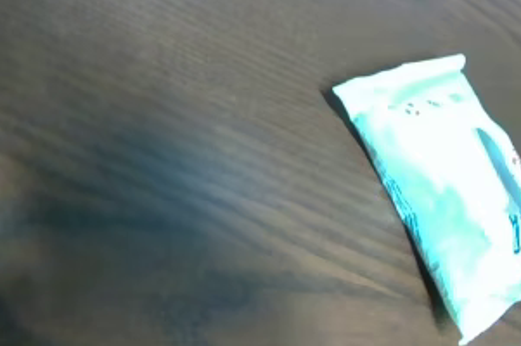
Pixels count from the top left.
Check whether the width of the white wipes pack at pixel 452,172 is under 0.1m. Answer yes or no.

Yes

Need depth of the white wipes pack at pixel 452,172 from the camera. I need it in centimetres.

24.5

